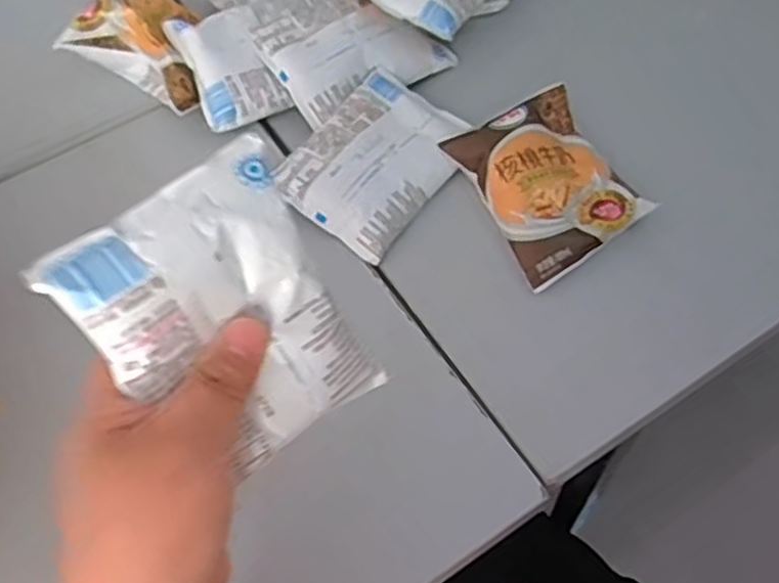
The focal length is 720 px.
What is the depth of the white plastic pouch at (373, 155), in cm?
50.0
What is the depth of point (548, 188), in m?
0.466
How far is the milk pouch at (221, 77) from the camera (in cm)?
52.7
